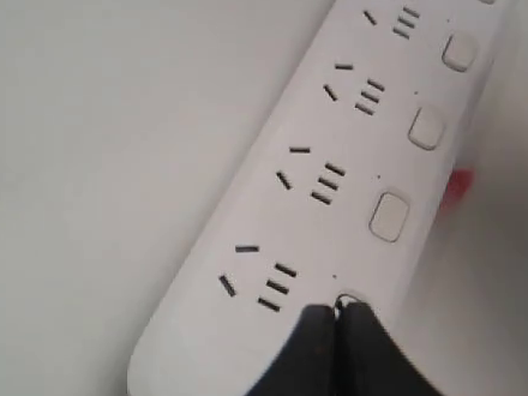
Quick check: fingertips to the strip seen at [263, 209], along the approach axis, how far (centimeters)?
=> about 10.1 cm
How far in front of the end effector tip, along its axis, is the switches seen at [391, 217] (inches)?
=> about 4.4 in
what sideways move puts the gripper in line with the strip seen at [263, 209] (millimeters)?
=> left 26 mm
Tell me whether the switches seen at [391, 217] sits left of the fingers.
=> no
